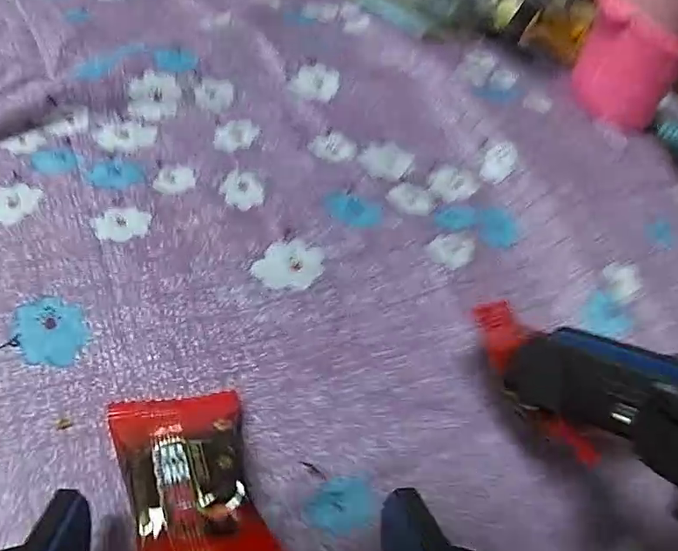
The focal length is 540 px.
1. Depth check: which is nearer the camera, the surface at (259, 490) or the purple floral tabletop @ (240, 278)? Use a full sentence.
Comparing how far the surface at (259, 490) and the purple floral tabletop @ (240, 278) are from the camera, the nearer is the surface at (259, 490).
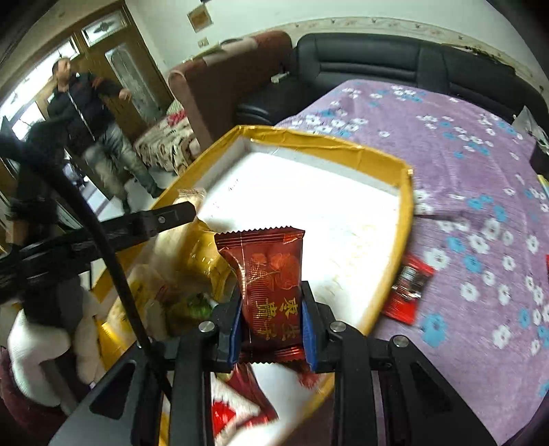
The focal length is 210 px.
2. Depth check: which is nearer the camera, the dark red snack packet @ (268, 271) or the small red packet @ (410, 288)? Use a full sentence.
Comparing how far the dark red snack packet @ (268, 271) and the small red packet @ (410, 288) are from the camera, the nearer is the dark red snack packet.
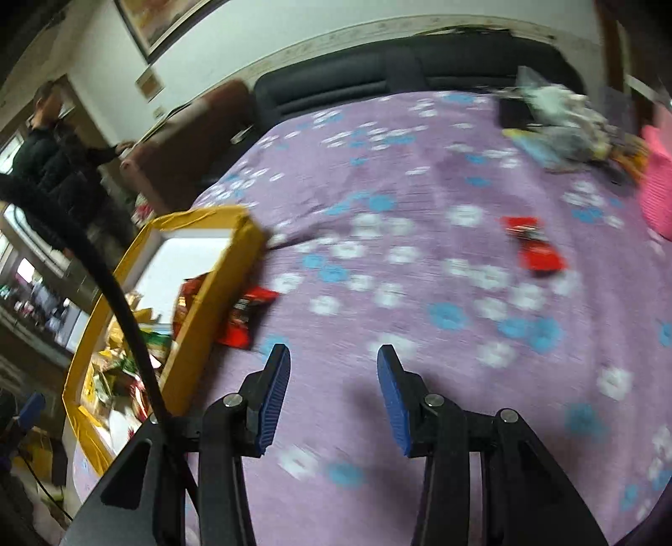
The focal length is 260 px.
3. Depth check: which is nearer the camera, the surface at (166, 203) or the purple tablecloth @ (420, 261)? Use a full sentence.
Comparing how far the surface at (166, 203) and the purple tablecloth @ (420, 261) are from the camera, the nearer is the purple tablecloth @ (420, 261).
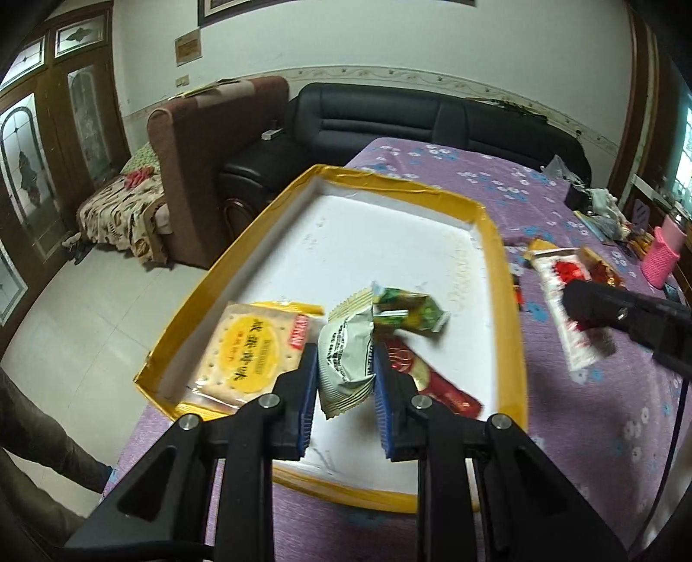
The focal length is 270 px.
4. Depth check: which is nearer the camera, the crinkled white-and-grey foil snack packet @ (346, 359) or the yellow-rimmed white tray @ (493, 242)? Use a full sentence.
Comparing how far the crinkled white-and-grey foil snack packet @ (346, 359) and the yellow-rimmed white tray @ (493, 242) are from the camera, the nearer is the crinkled white-and-grey foil snack packet.
